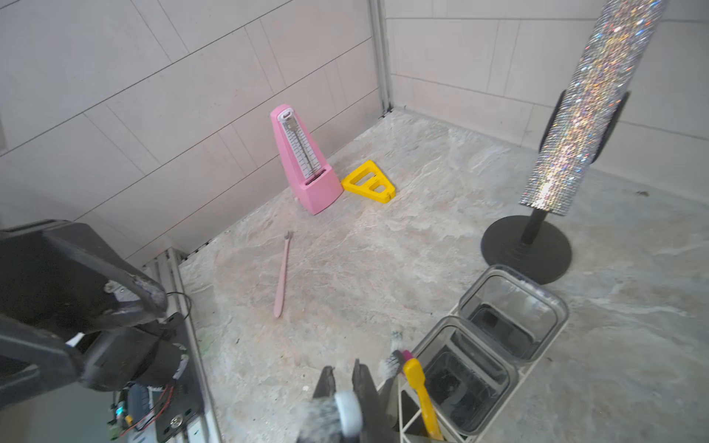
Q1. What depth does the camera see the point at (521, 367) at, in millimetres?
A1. 227 mm

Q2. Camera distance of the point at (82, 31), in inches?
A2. 15.9 in

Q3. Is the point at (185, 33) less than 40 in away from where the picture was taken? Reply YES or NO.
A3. YES

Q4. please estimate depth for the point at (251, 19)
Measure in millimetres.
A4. 514 mm

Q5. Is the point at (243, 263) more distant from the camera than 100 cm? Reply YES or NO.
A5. NO

